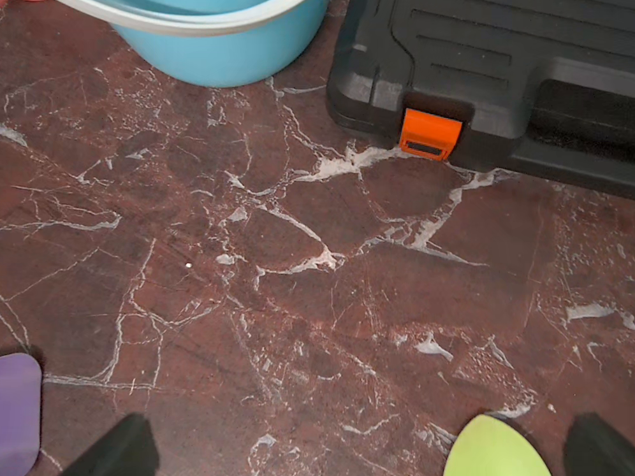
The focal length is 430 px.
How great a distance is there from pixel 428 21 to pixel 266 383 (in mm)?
246

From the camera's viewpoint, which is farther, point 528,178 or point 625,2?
point 528,178

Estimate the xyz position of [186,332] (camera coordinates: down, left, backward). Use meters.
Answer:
(0.059, 0.088, -0.316)

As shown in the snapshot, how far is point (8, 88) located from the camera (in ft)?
1.195

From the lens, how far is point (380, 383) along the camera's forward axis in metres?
0.297

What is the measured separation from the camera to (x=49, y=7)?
37.6 centimetres

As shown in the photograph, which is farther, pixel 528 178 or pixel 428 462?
pixel 528 178

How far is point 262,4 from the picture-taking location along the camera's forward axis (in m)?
0.229

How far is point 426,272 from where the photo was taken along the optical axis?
307 millimetres

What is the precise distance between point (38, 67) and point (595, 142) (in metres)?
0.448

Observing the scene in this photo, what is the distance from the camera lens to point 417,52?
25.3cm

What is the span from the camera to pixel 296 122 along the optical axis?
13.26 inches

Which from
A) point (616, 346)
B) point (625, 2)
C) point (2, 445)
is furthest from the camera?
point (2, 445)

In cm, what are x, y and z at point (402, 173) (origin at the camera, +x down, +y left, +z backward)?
(-4.7, -6.6, -32.1)

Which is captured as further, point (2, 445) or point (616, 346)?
point (2, 445)

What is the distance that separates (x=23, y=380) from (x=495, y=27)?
377 mm

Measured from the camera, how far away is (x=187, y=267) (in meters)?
0.324

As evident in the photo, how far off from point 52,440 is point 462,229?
30.5cm

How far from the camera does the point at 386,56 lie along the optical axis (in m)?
0.254

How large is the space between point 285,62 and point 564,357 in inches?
11.13

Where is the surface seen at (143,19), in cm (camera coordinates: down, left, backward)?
(-9.7, 8.1, -20.3)

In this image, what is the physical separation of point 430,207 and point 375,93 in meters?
0.098

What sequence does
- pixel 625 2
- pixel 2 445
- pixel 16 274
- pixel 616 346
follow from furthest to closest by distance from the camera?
pixel 16 274 > pixel 2 445 > pixel 616 346 > pixel 625 2
